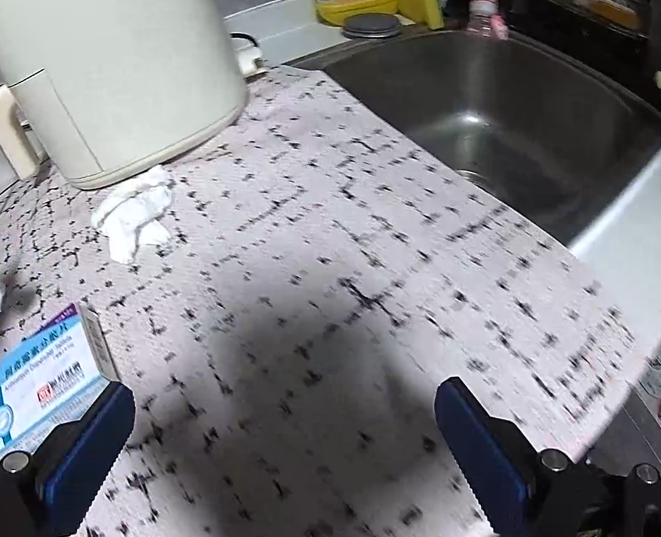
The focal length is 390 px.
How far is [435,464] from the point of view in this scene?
0.158m

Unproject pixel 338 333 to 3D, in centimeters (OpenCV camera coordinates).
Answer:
(0.4, 3.5, 20.6)

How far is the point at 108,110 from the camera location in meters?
0.252

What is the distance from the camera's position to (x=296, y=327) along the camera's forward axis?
8.29 inches

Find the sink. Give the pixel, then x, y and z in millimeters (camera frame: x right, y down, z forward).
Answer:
(501, 124), at (266, -216, 515)

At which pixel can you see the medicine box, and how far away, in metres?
[45, 381], 0.176 metres

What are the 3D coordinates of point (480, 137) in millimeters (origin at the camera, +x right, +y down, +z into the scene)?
(235, -200, 539)

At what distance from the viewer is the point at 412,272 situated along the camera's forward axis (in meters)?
0.220

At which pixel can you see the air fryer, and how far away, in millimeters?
(108,25), 204 millimeters

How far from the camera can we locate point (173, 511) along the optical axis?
15.3cm

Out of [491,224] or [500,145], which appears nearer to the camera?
[491,224]

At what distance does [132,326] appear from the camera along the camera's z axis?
0.730ft

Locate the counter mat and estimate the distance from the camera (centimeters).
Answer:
[346, 282], 22.3 centimeters

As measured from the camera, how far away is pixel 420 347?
194mm

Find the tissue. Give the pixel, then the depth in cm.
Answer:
(137, 215), 26.0 cm

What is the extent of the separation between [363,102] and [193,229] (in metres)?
0.311

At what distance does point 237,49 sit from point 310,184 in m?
0.233

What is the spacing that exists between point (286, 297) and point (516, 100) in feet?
1.558

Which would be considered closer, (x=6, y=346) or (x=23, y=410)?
(x=23, y=410)

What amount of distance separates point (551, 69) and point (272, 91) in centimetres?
37.8

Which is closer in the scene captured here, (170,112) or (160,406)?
(160,406)

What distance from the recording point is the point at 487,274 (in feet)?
0.687
